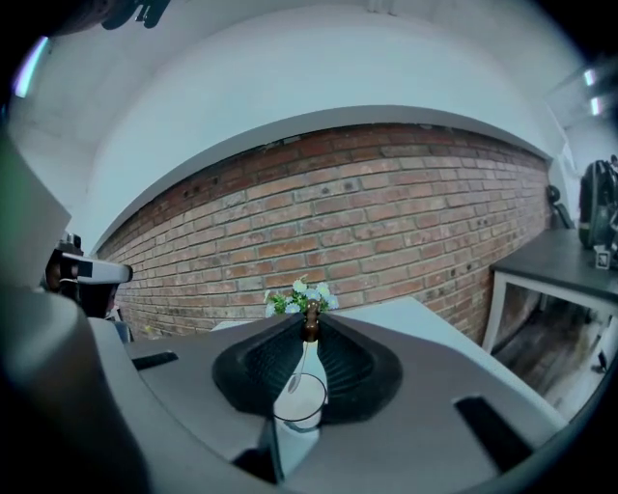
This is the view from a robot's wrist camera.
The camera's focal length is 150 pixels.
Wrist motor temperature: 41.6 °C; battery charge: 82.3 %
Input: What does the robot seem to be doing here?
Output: It seems to be reaching over a table with its gripper to handle or approach an object there, though the exact task isn't clear.
Input: Give me the range from the camera to the spot seen at (309, 329). Tell me briefly.
Output: About 98 mm.
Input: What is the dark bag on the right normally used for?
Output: It is normally used for carrying and storing belongings.
Input: Farther one, the surface at (428, 162) or the surface at (214, 297)? Answer in a sentence.
Output: It would be the surface at (214, 297).
Input: i need the depth for the surface at (354, 146)
Tell me briefly.
Output: Depth: 478 mm.
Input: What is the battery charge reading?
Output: 82.3 %
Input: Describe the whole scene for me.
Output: A wide fisheye view shows a gripper over a pale table, with a brick wall behind it and a white wall above. White flowers with green leaves sit near the wall. On the right is a dark-topped table with a dark bag on it.
